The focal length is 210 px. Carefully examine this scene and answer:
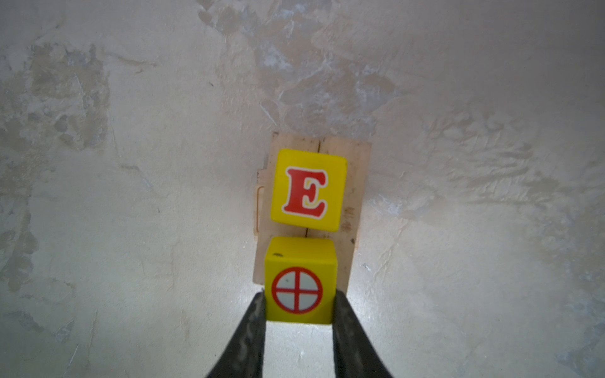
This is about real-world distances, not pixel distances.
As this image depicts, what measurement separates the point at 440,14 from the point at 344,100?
0.273 feet

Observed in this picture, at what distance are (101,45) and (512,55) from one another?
1.010 feet

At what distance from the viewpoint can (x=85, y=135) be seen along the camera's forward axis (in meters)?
0.180

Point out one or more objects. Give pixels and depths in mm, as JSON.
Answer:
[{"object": "stacked planks", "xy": [358, 163], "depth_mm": 103}, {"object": "cross-marked cube", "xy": [299, 278], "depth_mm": 86}]

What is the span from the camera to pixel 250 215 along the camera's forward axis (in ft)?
0.560

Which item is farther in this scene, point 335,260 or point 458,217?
point 458,217

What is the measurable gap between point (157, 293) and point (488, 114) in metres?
0.290

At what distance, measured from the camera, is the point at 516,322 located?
0.515 feet

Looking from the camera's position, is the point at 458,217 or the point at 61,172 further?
the point at 61,172

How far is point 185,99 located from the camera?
16.9cm

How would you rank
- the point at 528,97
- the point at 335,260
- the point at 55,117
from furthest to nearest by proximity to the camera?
the point at 55,117 → the point at 528,97 → the point at 335,260

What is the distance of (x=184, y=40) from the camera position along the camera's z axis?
0.544ft

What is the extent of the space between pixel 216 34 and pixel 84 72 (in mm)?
116

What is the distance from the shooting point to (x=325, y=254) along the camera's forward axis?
9.0 centimetres

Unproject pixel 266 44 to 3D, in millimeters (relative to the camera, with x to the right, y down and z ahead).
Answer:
(-25, -99, 160)

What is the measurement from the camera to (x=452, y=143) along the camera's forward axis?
0.152 metres

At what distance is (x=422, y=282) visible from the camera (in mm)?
161

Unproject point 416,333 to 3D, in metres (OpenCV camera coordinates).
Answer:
(0.091, 0.107, 0.164)
